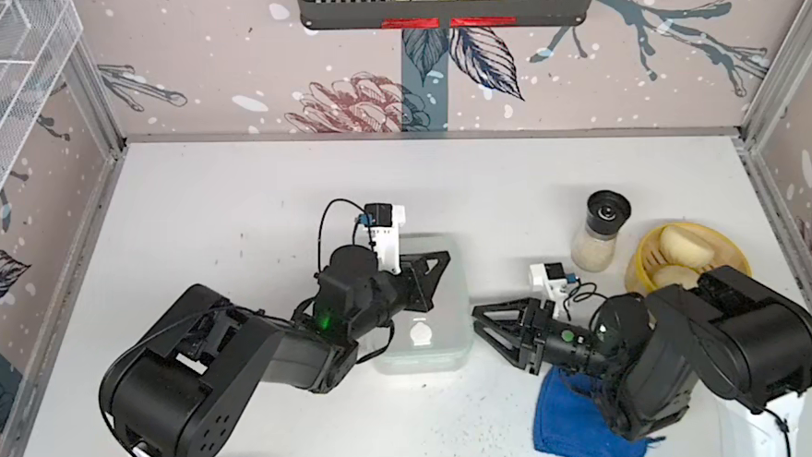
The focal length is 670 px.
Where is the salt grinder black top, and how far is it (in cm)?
(608, 211), 97.7 cm
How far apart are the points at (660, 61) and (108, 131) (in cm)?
100.7
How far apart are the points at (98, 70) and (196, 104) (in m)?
0.17
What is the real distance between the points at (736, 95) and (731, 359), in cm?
82.2
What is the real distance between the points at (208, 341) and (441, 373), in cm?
42.5
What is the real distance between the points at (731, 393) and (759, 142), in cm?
83.7
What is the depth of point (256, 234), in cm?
109.6
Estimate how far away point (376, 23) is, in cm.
92.5
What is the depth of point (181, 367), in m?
0.53
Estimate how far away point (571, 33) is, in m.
1.15
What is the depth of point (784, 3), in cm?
110.1
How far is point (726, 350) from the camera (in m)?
0.56
